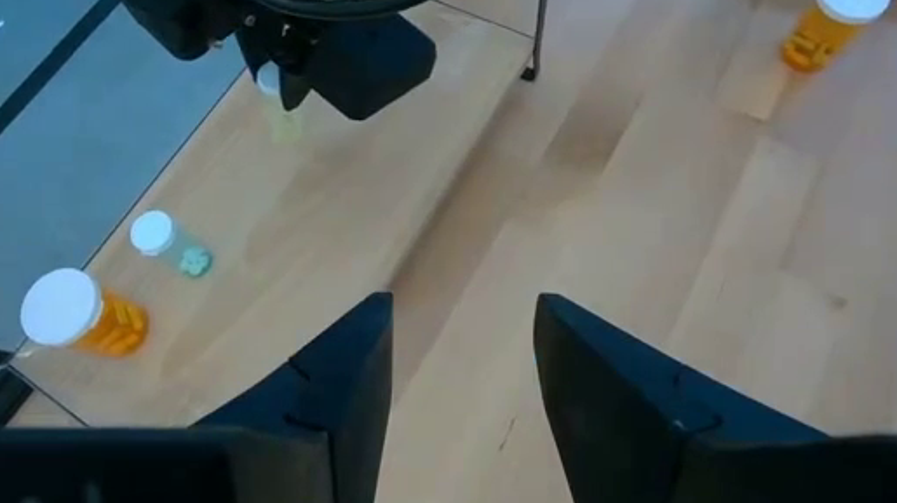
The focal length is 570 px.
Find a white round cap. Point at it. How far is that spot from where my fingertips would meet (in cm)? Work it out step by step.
Where the fingertips would meet: pixel (464, 329), depth ≈ 11.0 cm
White round cap: pixel (154, 225), depth ≈ 34.3 cm
Ahead = object depth - fingertip depth = 34.3 - 11.0 = 23.3 cm
Right of the fingertips ≈ -16.8 cm
Down from the fingertips ≈ -2.3 cm
Straight-line distance = sqrt(ahead^2 + right^2 + down^2) = sqrt(23.3^2 + (-16.8)^2 + (-2.3)^2) = 28.8 cm
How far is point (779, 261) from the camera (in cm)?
40.3
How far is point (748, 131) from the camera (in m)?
0.443
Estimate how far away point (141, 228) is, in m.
0.343
